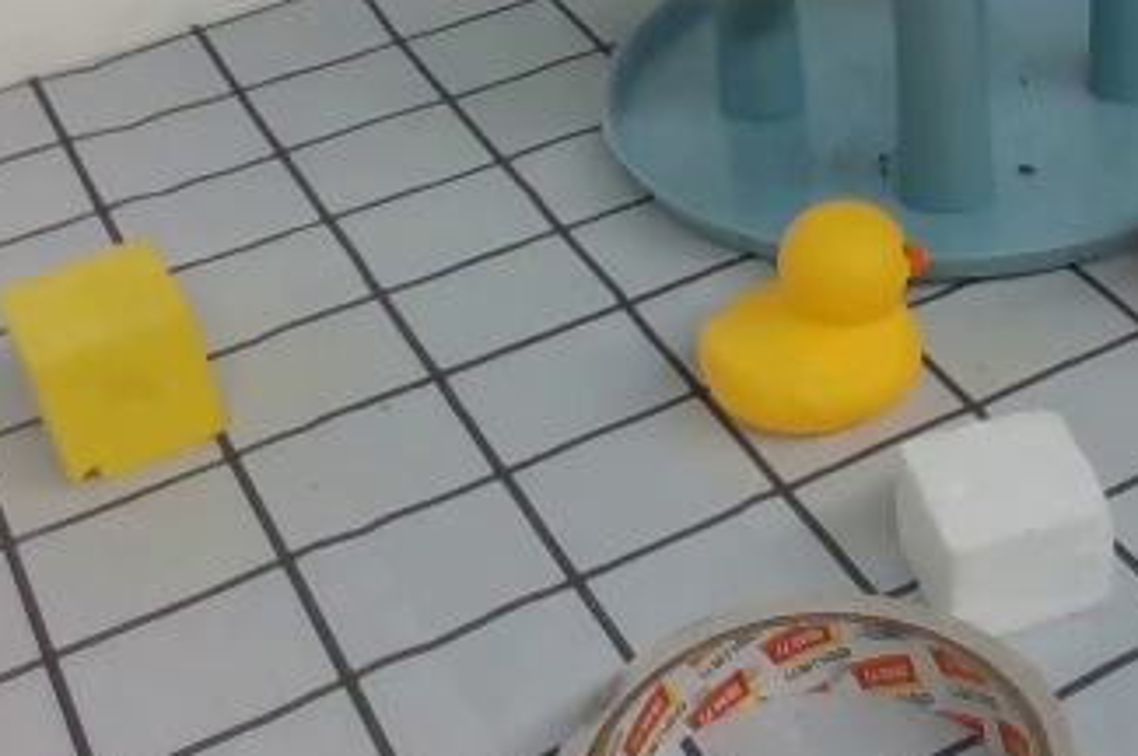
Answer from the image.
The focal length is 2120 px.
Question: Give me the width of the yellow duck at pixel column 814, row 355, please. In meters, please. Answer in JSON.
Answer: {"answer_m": 0.054}

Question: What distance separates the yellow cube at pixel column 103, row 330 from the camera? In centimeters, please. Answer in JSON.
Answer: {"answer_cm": 47.6}

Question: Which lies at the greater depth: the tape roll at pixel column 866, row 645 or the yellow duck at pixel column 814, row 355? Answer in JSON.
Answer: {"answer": "yellow duck"}

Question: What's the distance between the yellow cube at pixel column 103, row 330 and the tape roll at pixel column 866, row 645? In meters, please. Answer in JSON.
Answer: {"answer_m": 0.190}

